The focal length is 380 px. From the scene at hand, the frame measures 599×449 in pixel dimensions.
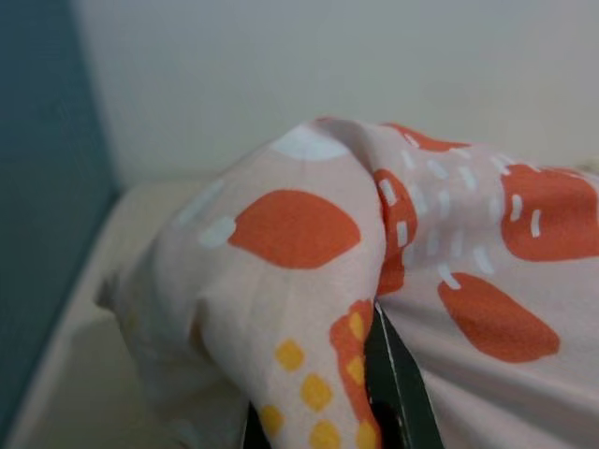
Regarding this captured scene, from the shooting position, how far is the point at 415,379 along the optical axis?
72 millimetres

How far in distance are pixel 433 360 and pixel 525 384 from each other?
2.2cm

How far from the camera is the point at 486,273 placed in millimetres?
118

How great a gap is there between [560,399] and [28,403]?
422 mm

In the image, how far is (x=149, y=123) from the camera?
82.5 centimetres

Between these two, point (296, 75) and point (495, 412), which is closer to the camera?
point (495, 412)

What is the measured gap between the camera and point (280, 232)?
77 mm

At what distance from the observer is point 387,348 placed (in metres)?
0.075

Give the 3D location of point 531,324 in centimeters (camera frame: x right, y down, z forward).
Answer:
(6.4, 2.8, 10.4)

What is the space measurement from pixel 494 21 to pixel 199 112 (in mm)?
678

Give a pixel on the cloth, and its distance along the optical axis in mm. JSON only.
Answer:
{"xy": [308, 280], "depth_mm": 70}

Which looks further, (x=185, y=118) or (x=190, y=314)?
(x=185, y=118)

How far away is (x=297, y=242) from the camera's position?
0.075 meters

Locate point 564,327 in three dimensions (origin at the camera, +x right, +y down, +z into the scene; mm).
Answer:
(72, 29, 103)

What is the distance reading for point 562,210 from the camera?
12.5 centimetres

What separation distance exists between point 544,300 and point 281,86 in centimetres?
80.3

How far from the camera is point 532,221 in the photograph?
0.123 metres

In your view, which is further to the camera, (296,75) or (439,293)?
(296,75)
